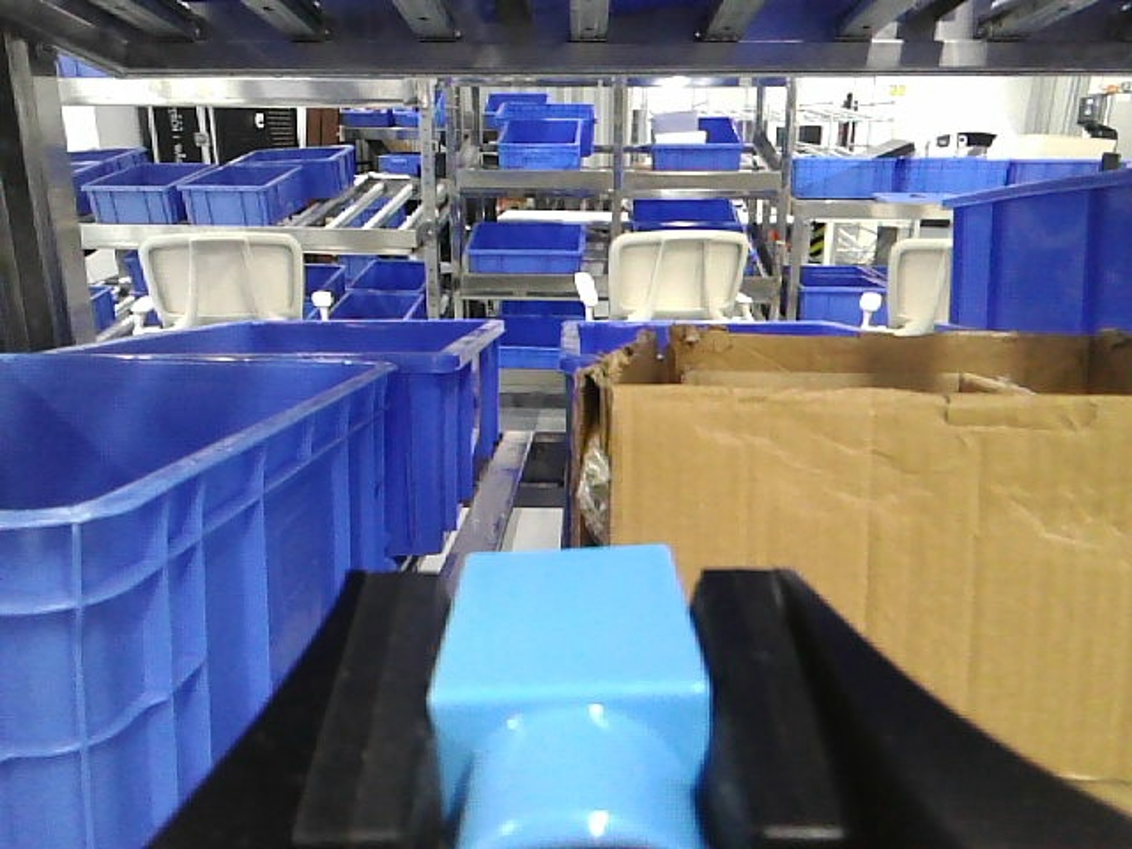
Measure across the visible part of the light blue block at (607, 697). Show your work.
Actual size ≈ 2.8 cm
Edges: (428, 697), (710, 697)
Size in the image = 710 - 428 = 282 px
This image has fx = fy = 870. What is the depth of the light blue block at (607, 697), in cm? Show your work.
Distance from the camera = focal length × actual size / size in the image = 870 × 2.8 / 282 = 8.6 cm
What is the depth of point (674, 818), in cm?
7.9
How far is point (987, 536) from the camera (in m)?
0.343
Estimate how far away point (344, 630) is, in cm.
9.8
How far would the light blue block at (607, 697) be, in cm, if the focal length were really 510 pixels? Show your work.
Distance from the camera = focal length × actual size / size in the image = 510 × 2.8 / 282 = 5.1 cm
